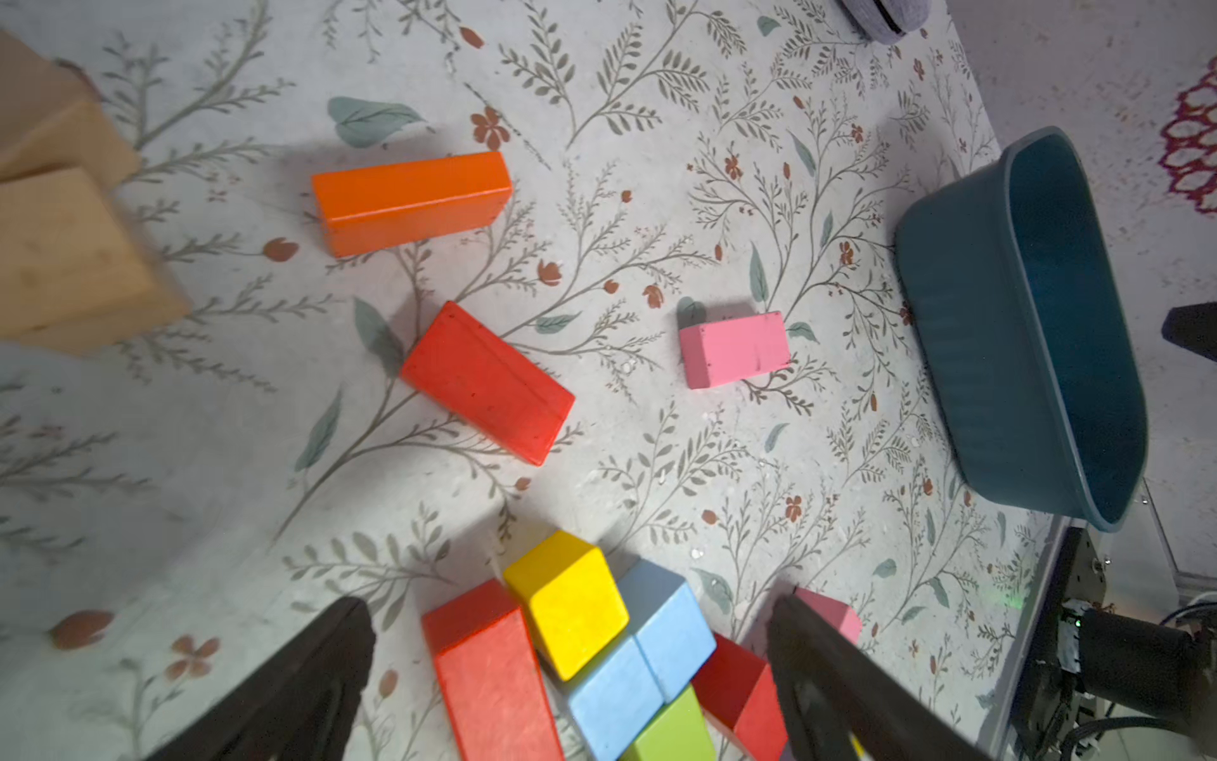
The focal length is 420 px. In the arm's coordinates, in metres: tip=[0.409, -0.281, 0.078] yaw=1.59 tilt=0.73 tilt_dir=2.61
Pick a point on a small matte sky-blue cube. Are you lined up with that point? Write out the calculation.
Small matte sky-blue cube: at (669, 627)
Where the gripper would land if lowered straight down: (496, 544)
Error right in the picture ≈ 0.060 m
Error up in the picture ≈ -0.029 m
Picture right, in the arm's axes = (cos(yaw), sin(yaw)) = (cos(1.59), sin(1.59)) = (-0.019, 1.000)
Picture up, in the arm's axes = (-sin(yaw), cos(yaw)) = (-1.000, -0.019)
Move = error right × picture right + error up × picture up = 0.060 × (-0.019, 1.000) + (-0.029) × (-1.000, -0.019) = (0.028, 0.061) m
Target = tip + move = (0.409, -0.281) + (0.028, 0.061) = (0.437, -0.220) m
Distance to move = √(0.028² + 0.061²) = 0.067 m
Lined up (within 0.02 m)? 0.067 ≥ 0.02, so no
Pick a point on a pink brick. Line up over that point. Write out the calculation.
Pink brick: at (733, 350)
Where the gripper would land if lowered straight down: (496, 544)
Error right in the picture ≈ 0.114 m
Error up in the picture ≈ 0.078 m
Picture right, in the arm's axes = (cos(yaw), sin(yaw)) = (cos(1.59), sin(1.59)) = (-0.019, 1.000)
Picture up, in the arm's axes = (-sin(yaw), cos(yaw)) = (-1.000, -0.019)
Move = error right × picture right + error up × picture up = 0.114 × (-0.019, 1.000) + 0.078 × (-1.000, -0.019) = (-0.080, 0.113) m
Target = tip + move = (0.409, -0.281) + (-0.080, 0.113) = (0.329, -0.168) m
Distance to move = √((-0.080)² + 0.113²) = 0.138 m
Lined up to begin with (within 0.02 m)? 0.138 ≥ 0.02, so no
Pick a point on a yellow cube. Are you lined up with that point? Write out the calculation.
Yellow cube: at (560, 579)
Where the gripper would land if lowered straight down: (496, 544)
Error right in the picture ≈ 0.016 m
Error up in the picture ≈ -0.007 m
Picture right, in the arm's axes = (cos(yaw), sin(yaw)) = (cos(1.59), sin(1.59)) = (-0.019, 1.000)
Picture up, in the arm's axes = (-sin(yaw), cos(yaw)) = (-1.000, -0.019)
Move = error right × picture right + error up × picture up = 0.016 × (-0.019, 1.000) + (-0.007) × (-1.000, -0.019) = (0.007, 0.016) m
Target = tip + move = (0.409, -0.281) + (0.007, 0.016) = (0.416, -0.265) m
Distance to move = √(0.007² + 0.016²) = 0.017 m
Lined up (within 0.02 m)? 0.017 < 0.02, so yes
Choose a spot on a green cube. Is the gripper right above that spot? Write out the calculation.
Green cube: at (674, 735)
Where the gripper would land if lowered straight down: (496, 544)
Error right in the picture ≈ 0.063 m
Error up in the picture ≈ -0.065 m
Picture right, in the arm's axes = (cos(yaw), sin(yaw)) = (cos(1.59), sin(1.59)) = (-0.019, 1.000)
Picture up, in the arm's axes = (-sin(yaw), cos(yaw)) = (-1.000, -0.019)
Move = error right × picture right + error up × picture up = 0.063 × (-0.019, 1.000) + (-0.065) × (-1.000, -0.019) = (0.064, 0.064) m
Target = tip + move = (0.409, -0.281) + (0.064, 0.064) = (0.473, -0.217) m
Distance to move = √(0.064² + 0.064²) = 0.091 m
Lined up (within 0.02 m)? 0.091 ≥ 0.02, so no
